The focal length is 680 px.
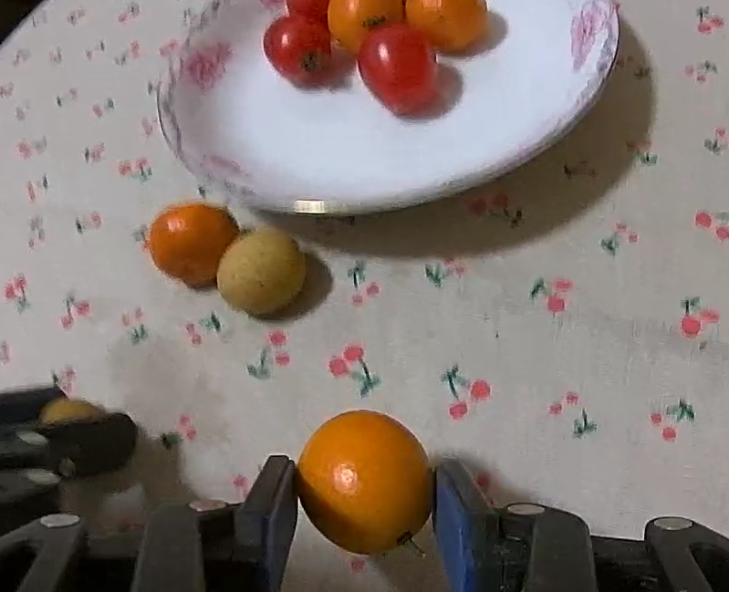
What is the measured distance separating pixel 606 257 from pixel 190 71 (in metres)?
0.190

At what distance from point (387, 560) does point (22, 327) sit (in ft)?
0.603

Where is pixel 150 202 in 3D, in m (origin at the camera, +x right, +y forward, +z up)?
(-0.092, 0.282, 0.041)

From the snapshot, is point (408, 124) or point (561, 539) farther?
point (408, 124)

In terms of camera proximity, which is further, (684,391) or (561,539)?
(684,391)

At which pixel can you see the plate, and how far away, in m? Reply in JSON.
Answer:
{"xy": [338, 159], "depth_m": 0.262}

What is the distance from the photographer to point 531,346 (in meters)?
0.210

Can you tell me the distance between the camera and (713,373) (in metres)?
0.189

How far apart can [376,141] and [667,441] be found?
155 mm

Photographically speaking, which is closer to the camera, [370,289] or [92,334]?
[370,289]

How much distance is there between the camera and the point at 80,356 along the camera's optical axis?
251 mm

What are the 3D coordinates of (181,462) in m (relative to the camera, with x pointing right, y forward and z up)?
(-0.062, 0.218, -0.056)

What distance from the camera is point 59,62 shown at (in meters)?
0.366

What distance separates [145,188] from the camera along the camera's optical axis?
0.287m

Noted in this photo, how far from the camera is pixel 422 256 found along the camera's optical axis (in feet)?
0.773

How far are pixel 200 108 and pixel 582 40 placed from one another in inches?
6.24

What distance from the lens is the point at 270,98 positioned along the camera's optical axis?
11.35 inches

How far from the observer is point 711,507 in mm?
170

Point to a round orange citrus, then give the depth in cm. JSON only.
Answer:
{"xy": [365, 480], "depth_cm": 13.5}
